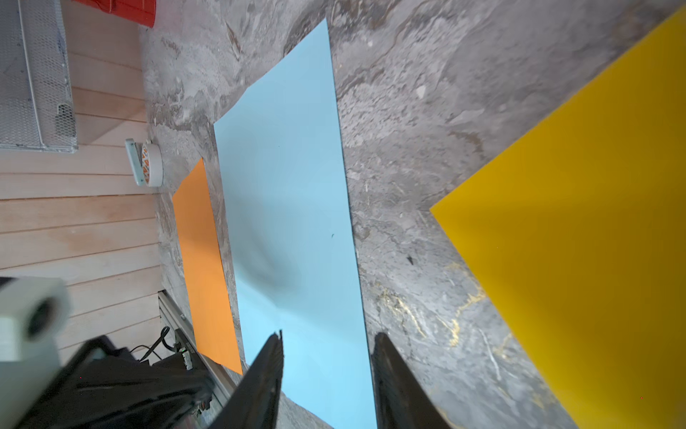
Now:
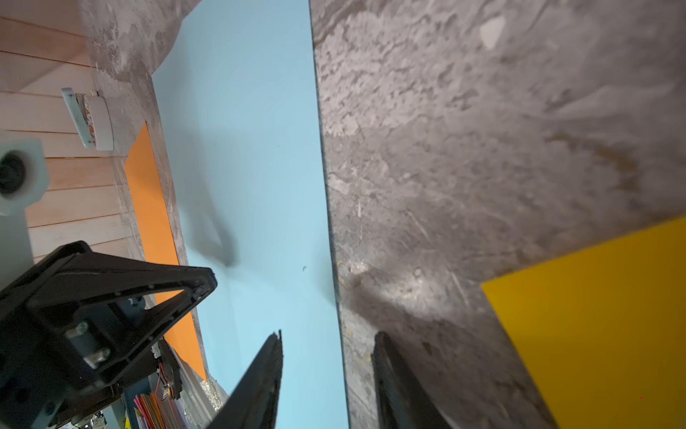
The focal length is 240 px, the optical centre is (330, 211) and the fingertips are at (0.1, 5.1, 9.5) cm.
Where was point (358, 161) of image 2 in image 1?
[364, 159]
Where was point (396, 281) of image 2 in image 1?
[390, 225]
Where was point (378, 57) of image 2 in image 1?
[372, 104]
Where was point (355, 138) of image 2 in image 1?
[362, 147]
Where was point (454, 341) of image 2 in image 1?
[423, 250]
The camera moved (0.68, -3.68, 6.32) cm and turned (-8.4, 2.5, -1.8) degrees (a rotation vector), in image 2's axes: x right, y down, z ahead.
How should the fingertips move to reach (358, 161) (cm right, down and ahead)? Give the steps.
Same point in image 1: (364, 159)
Lens distortion: small, but non-square pixels can throw off triangulation
Estimated depth: about 9.0 cm
Right of the camera: about 1.1 cm
Down from the camera: about -1.7 cm
Offset = (right, down, depth) - fingertips = (1.1, -1.7, 9.0) - (0.1, 5.1, 9.5) = (1.0, -6.8, -0.5) cm
Is that point where the fingertips would close? no
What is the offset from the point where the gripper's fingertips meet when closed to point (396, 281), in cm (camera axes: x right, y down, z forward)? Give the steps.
Same point in image 1: (390, 225)
Lens distortion: small
Without the rotation = (390, 225) rotated by (8.4, -2.5, 1.8) degrees = (379, 191)
Shift in y = 191 - 281 = -90 px
Pixels from centre = 191 - 211 = -20 px
Depth = (focal length * move down - pixels from centre * move ahead) / shift = (240 * (-3.68) - (-20) * 6.32) / (-90) = (-883.2 - (-126.4)) / (-90) = -756.8 / (-90) = 8.4 cm
Right of the camera: about 2.3 cm
Down from the camera: about 2.3 cm
Offset = (right, down, depth) - fingertips = (2.3, 2.3, 8.4) - (0.1, 5.1, 9.5) = (2.2, -2.8, -1.1) cm
Is that point where the fingertips would close? no
